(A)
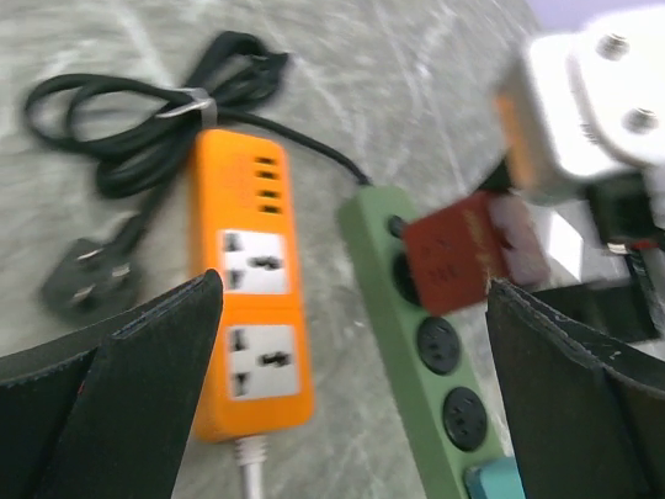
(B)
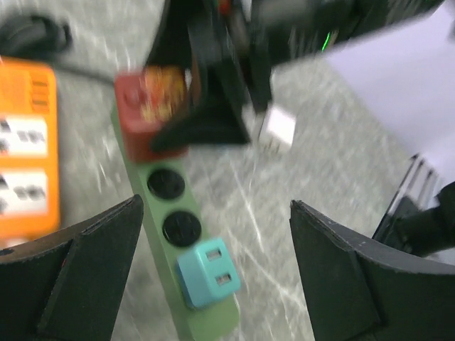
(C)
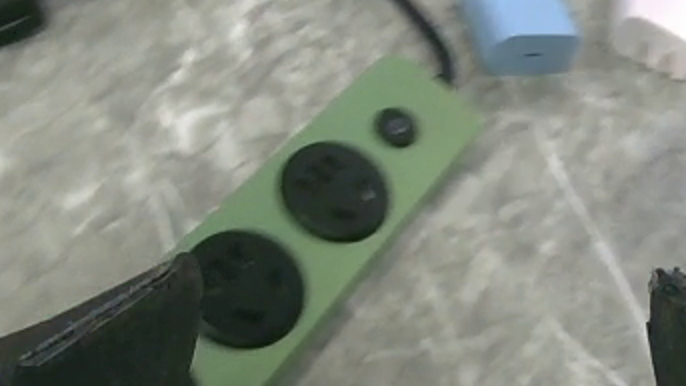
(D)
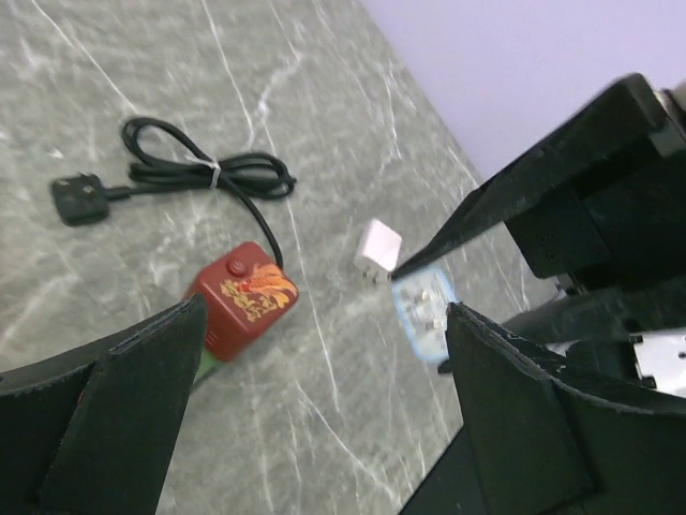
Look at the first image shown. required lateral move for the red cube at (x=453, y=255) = Right
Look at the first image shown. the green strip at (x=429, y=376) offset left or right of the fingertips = Right 0.039m
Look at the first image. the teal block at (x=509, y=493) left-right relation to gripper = Right
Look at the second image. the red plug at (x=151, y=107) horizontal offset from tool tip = Left 0.051m
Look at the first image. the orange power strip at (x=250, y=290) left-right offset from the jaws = Left 0.054m
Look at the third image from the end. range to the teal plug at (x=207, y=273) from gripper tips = 0.067m
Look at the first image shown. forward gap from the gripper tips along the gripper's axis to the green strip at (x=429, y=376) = 0.034m
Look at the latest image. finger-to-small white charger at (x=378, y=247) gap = 0.326m
